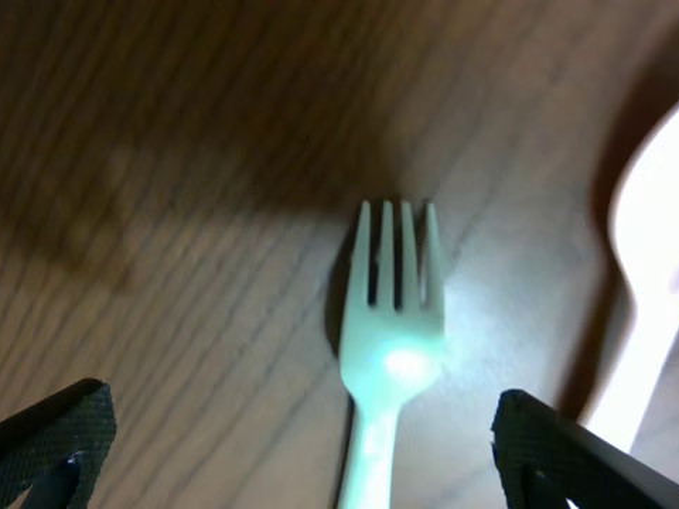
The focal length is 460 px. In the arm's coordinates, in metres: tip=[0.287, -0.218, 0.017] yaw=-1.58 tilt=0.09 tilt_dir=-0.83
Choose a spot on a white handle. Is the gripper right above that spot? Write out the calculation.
White handle: at (371, 443)
Spot straight below the gripper: (292, 343)
Error right in the picture ≈ 0.022 m
Error up in the picture ≈ -0.031 m
Picture right, in the arm's axes = (cos(yaw), sin(yaw)) = (cos(-1.58), sin(-1.58)) = (-0.009, -1.000)
Picture up, in the arm's axes = (-sin(yaw), cos(yaw)) = (1.000, -0.009)
Move = error right × picture right + error up × picture up = 0.022 × (-0.009, -1.000) + (-0.031) × (1.000, -0.009) = (-0.031, -0.022) m
New position = tip + move = (0.287, -0.218) + (-0.031, -0.022) = (0.256, -0.240) m
Distance to move = √((-0.031)² + (-0.022)²) = 0.038 m
Lined up (within 0.02 m)? 0.038 ≥ 0.02, so no
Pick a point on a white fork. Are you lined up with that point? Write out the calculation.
White fork: at (393, 345)
Spot straight below the gripper: (292, 343)
Error right in the picture ≈ 0.023 m
Error up in the picture ≈ 0.007 m
Picture right, in the arm's axes = (cos(yaw), sin(yaw)) = (cos(-1.58), sin(-1.58)) = (-0.009, -1.000)
Picture up, in the arm's axes = (-sin(yaw), cos(yaw)) = (1.000, -0.009)
Move = error right × picture right + error up × picture up = 0.023 × (-0.009, -1.000) + 0.007 × (1.000, -0.009) = (0.007, -0.023) m
New position = tip + move = (0.287, -0.218) + (0.007, -0.023) = (0.294, -0.241) m
Distance to move = √(0.007² + (-0.023)²) = 0.024 m
Lined up (within 0.02 m)? 0.024 ≥ 0.02, so no
